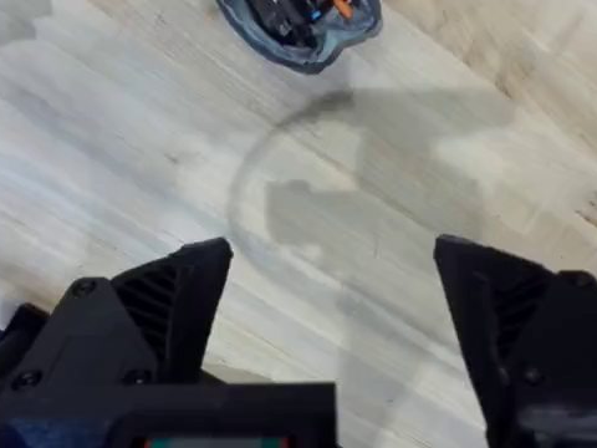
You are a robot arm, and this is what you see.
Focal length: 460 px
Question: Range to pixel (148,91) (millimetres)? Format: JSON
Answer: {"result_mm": 398}

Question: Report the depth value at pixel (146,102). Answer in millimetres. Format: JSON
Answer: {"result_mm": 400}

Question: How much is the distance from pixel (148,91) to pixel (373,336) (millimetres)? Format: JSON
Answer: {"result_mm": 308}

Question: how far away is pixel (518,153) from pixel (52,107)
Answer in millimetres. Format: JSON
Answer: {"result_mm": 410}

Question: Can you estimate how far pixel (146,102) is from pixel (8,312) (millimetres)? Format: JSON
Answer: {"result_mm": 249}

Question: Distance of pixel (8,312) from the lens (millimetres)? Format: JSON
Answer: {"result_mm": 460}

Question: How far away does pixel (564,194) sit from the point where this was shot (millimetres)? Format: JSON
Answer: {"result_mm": 403}

